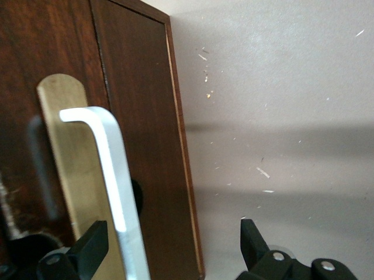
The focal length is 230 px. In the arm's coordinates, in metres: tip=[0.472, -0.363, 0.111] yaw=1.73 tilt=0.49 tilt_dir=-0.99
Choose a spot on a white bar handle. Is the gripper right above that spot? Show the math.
White bar handle: at (111, 186)
Going straight down, the gripper lands at: (223, 169)
Gap right in the picture ≈ -0.018 m
Gap up in the picture ≈ 0.046 m, after correcting for the viewing angle (in raw pixels, the point is below the landing spot)
Picture right, in the arm's axes = (cos(yaw), sin(yaw)) = (cos(1.73), sin(1.73)) = (-0.159, 0.987)
Picture up, in the arm's axes = (-sin(yaw), cos(yaw)) = (-0.987, -0.159)
Move = gap right × picture right + gap up × picture up = -0.018 × (-0.159, 0.987) + 0.046 × (-0.987, -0.159) = (-0.043, -0.025) m
Target = tip + move = (0.472, -0.363) + (-0.043, -0.025) = (0.429, -0.388) m
Distance to move = √((-0.043)² + (-0.025)²) = 0.050 m
Lined up (within 0.02 m)? 0.050 ≥ 0.02, so no
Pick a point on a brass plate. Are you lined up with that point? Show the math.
Brass plate: at (65, 170)
Going straight down, the gripper lands at: (223, 169)
Gap right in the picture ≈ -0.047 m
Gap up in the picture ≈ 0.054 m
Picture right, in the arm's axes = (cos(yaw), sin(yaw)) = (cos(1.73), sin(1.73)) = (-0.159, 0.987)
Picture up, in the arm's axes = (-sin(yaw), cos(yaw)) = (-0.987, -0.159)
Move = gap right × picture right + gap up × picture up = -0.047 × (-0.159, 0.987) + 0.054 × (-0.987, -0.159) = (-0.046, -0.055) m
Target = tip + move = (0.472, -0.363) + (-0.046, -0.055) = (0.426, -0.418) m
Distance to move = √((-0.046)² + (-0.055)²) = 0.072 m
Lined up (within 0.02 m)? 0.072 ≥ 0.02, so no
